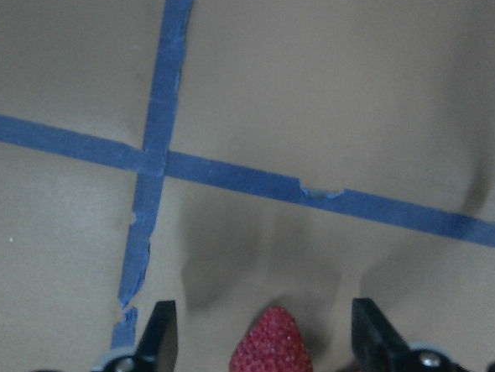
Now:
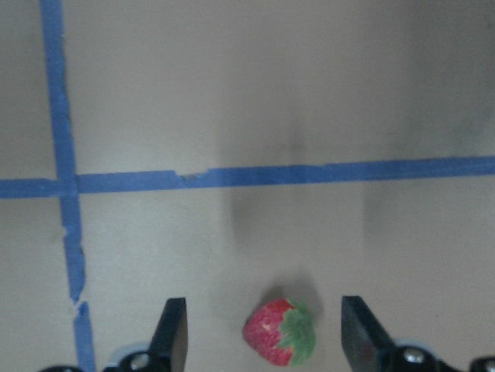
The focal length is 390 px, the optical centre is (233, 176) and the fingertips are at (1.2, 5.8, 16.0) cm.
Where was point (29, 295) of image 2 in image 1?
[67, 283]
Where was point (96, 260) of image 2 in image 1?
[163, 264]
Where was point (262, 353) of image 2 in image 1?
out of view
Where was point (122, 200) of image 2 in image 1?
[220, 199]
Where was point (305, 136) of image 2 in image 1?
[492, 184]
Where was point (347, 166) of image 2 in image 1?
out of view
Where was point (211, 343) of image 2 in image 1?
out of view
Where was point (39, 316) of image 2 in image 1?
[73, 310]
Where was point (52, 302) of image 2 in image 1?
[95, 299]
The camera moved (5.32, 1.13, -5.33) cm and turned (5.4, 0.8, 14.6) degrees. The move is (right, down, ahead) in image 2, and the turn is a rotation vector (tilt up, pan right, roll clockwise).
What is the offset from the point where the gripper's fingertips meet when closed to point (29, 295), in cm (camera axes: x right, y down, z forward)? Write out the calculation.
Match in image 1: (67, 283)
Lens distortion: small
Without the rotation = (67, 283) rotated by (-5.4, -0.8, -14.6) degrees = (93, 365)
Disparity in y = 365 - 295 = 70 px
Pixels from centre = 365 - 176 = 189 px
Depth = (focal length × move down - pixels from centre × move ahead) / disparity = (390 × 1.13 - 189 × (-5.33)) / 70 = (440.7 - (-1007.37)) / 70 = 1448.07 / 70 = 20.7 cm
Right of the camera = (x - centre x) × depth / focal length = (29 - 233) × 20.7 / 390 = -10.8 cm
Down from the camera = (y - centre y) × depth / focal length = (295 - 176) × 20.7 / 390 = 6.3 cm
Offset = (right, down, depth) - fingertips = (-10.8, 6.3, 20.7) - (1.2, 5.8, 16.0) = (-12.0, 0.5, 4.7) cm
Between the fingers? no
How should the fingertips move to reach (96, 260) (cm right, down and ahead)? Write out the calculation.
Match in image 1: (163, 264)
Lens distortion: small
Without the rotation = (163, 264) rotated by (-5.4, -0.8, -14.6) degrees = (185, 320)
Disparity in x = 185 - 96 = 89 px
Pixels from centre = 185 - 233 = -48 px
Depth = (focal length × move right - pixels from centre × move ahead) / disparity = (390 × 5.32 - (-48) × (-5.33)) / 89 = (2074.8 - 255.84) / 89 = 1818.96 / 89 = 20.4 cm
Right of the camera = (x - centre x) × depth / focal length = (96 - 233) × 20.4 / 390 = -7.2 cm
Down from the camera = (y - centre y) × depth / focal length = (260 - 176) × 20.4 / 390 = 4.4 cm
Offset = (right, down, depth) - fingertips = (-7.2, 4.4, 20.4) - (1.2, 5.8, 16.0) = (-8.4, -1.4, 4.4) cm
Between the fingers? no
